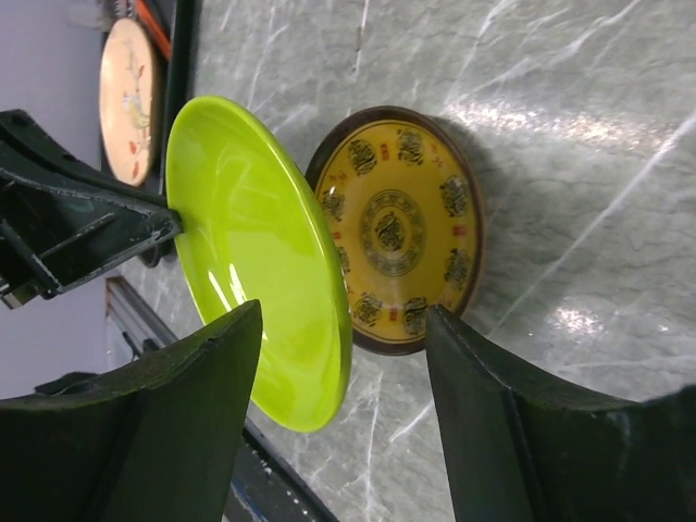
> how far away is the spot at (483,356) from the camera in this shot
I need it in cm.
9.5
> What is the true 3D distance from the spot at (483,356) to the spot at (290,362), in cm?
13.1
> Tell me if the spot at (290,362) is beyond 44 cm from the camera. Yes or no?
no
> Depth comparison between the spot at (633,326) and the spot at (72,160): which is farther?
spot at (72,160)
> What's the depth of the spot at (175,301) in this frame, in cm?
54.6
